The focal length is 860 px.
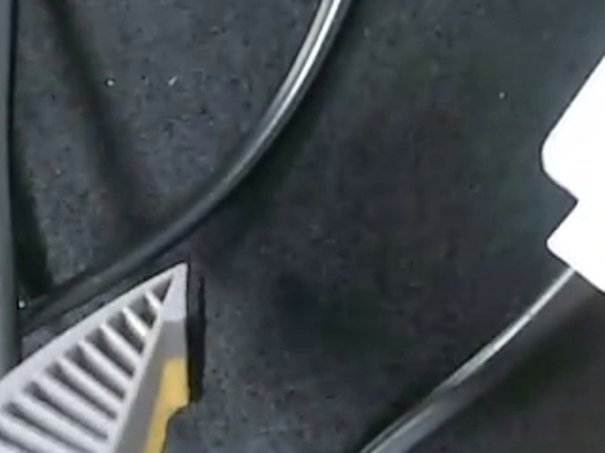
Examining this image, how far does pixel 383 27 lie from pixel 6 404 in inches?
2.84

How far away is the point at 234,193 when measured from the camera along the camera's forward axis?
0.430 ft

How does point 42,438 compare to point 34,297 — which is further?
point 34,297

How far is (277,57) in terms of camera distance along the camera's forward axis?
0.420ft

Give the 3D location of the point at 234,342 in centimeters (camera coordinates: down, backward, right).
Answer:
(1.8, -13.5, -1.1)

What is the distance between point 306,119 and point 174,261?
0.101ft

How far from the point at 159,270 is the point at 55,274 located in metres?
0.019

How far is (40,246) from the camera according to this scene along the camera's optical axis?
0.461 ft

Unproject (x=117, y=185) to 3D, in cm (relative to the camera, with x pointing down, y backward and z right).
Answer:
(-0.6, -13.6, -3.0)

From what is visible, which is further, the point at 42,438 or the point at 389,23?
the point at 389,23

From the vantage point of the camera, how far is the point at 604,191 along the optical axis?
0.352 feet

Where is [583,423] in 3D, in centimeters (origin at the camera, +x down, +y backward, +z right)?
(2.7, -12.4, 3.8)

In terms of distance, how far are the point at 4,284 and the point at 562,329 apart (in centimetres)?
8.2

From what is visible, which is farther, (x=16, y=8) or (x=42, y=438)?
(x=16, y=8)

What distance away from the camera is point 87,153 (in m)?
0.137

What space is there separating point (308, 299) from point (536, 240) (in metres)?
0.034

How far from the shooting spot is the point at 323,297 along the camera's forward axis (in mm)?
130

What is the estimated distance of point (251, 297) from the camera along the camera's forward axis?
0.133 m

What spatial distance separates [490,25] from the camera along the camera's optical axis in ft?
0.395

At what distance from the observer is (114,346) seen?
0.348 feet

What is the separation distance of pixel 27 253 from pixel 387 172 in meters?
0.062
